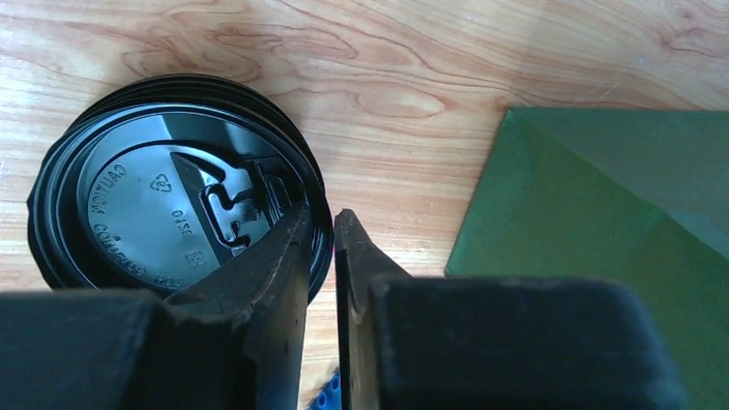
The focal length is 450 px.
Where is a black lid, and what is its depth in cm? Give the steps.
Position in the image: (180, 167)
Endpoints: (36, 180), (324, 188)
Apparent span = sqrt((324 - 36)^2 + (188 - 180)^2) = 288 px
Real span: about 8.9 cm
Depth = focal length * real span / apparent span = 450 * 8.9 / 288 = 13.9 cm
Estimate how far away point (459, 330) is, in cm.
3.2
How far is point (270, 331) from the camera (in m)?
0.07
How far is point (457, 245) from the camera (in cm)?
24.9
